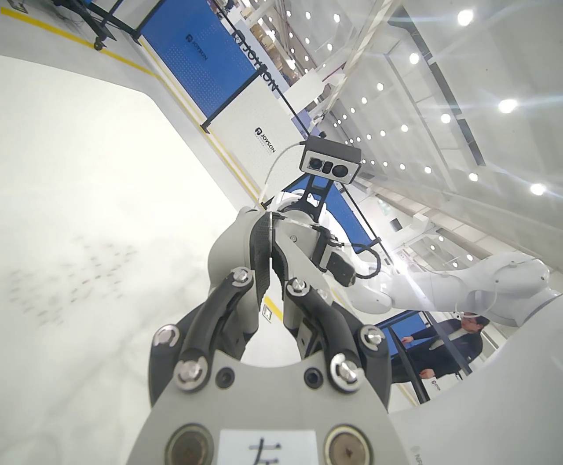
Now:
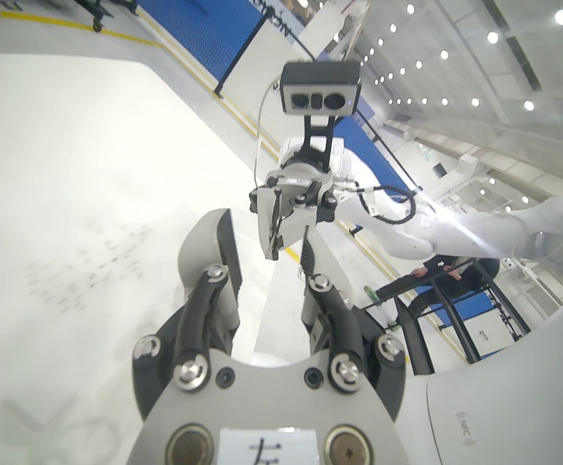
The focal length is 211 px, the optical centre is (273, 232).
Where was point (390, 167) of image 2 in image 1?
[354, 217]
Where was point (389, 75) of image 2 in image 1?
[357, 139]
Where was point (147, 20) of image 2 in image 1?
[147, 50]
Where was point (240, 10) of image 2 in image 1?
[237, 62]
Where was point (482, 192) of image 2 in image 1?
[432, 247]
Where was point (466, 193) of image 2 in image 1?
[418, 247]
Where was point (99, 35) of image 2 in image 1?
[99, 53]
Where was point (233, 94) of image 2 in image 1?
[220, 132]
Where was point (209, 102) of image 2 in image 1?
[196, 136]
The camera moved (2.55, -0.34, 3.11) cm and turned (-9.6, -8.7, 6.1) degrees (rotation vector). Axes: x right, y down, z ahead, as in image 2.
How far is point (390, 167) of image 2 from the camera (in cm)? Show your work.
In image 1: (354, 217)
Lens distortion: small
Corrected for the turn = (354, 217) rotated by (9.6, 8.7, -6.1) degrees = (392, 167)
Parallax in x = 392 − 390 = 2 px, too small to triangulate
Depth ≈ 307.4 cm
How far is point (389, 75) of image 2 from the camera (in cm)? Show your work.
In image 1: (357, 139)
Lens distortion: too large to triangulate
Depth ≈ 579.6 cm
